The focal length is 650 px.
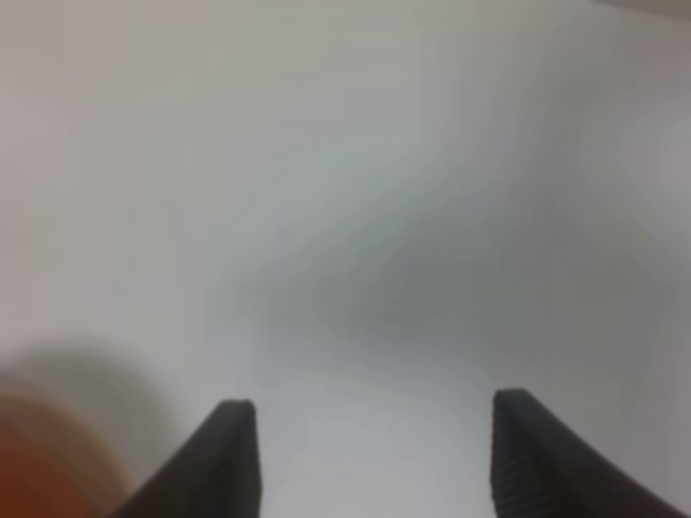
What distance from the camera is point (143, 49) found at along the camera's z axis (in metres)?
0.254

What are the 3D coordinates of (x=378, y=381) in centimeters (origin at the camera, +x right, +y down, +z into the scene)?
(1.3, 4.2, 23.2)

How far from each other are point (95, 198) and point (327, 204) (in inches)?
3.32

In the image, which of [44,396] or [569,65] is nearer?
[44,396]

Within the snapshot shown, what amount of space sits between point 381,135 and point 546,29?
8.8cm

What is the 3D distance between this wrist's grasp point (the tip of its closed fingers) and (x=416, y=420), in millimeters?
115

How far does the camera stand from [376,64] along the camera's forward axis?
0.865 ft

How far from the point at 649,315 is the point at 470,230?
2.94 inches

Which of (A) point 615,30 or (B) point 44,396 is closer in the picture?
(B) point 44,396

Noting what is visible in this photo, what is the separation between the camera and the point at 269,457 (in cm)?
22.1

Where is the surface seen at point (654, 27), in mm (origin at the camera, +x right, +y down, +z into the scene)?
(134, -101, 282)

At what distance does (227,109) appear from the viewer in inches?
9.91

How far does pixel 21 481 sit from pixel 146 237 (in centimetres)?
8.9

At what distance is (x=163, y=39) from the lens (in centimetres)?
25.6

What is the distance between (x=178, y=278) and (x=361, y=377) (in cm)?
7.4

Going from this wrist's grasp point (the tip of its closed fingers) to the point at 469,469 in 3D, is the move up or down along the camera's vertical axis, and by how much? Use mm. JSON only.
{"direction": "down", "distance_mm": 41}

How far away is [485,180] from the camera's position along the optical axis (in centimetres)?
25.6

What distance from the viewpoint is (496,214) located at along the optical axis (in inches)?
9.96

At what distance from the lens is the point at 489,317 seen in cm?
24.2

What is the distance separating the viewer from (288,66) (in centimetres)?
25.9

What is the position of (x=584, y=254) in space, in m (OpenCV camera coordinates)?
(0.093, -0.004, 0.252)

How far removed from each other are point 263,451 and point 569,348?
11.7 centimetres

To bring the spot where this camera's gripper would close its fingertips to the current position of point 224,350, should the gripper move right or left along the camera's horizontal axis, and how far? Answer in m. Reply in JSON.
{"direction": "left", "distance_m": 0.046}

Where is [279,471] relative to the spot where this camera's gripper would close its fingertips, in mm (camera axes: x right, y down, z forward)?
(-26, 39, 101)
